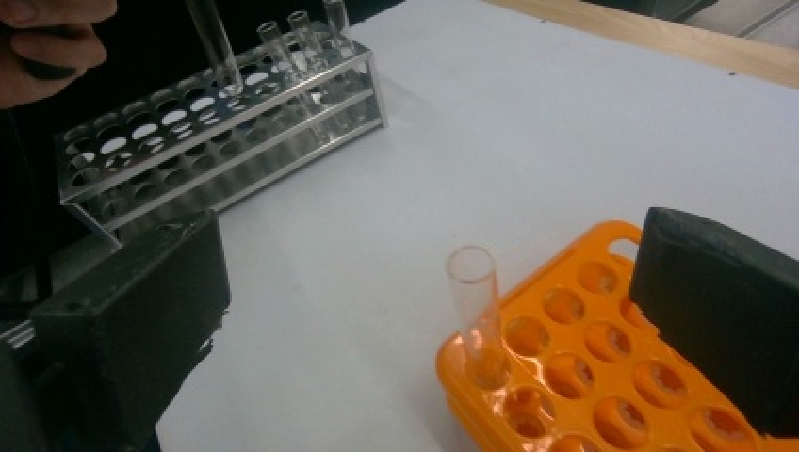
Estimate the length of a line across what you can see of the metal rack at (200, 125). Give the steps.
Physical span ≈ 11.3 cm
Edges: (194, 76), (246, 194)
Span in the image = √((246 − 194)² + (194 − 76)²) = 129 px
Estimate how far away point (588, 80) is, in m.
0.375
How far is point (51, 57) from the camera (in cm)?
24.5
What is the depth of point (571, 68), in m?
0.392
